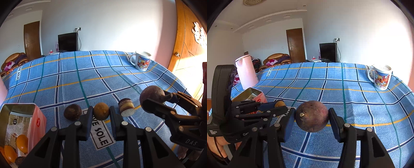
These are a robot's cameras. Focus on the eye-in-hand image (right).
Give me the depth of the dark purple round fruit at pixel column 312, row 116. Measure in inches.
roughly 3.7 in
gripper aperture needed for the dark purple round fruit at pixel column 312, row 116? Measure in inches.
roughly 1.8 in
